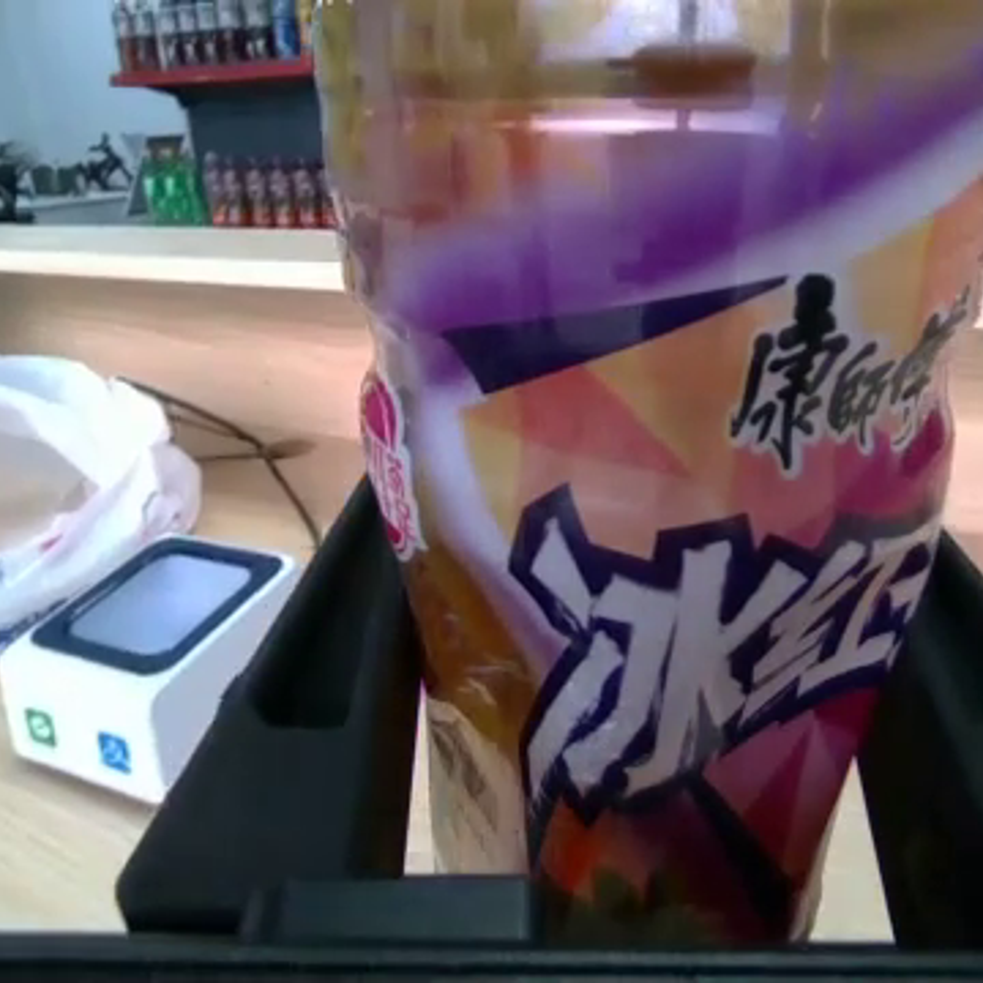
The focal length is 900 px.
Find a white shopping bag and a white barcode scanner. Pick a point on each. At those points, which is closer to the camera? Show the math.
White shopping bag: pixel (75, 468), depth ≈ 67.0 cm
White barcode scanner: pixel (121, 667), depth ≈ 38.3 cm
Compare the depths: 38.3 < 67.0
Closer to the camera: white barcode scanner
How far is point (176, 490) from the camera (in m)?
0.61
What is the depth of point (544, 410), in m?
0.07
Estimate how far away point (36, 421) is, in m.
0.65
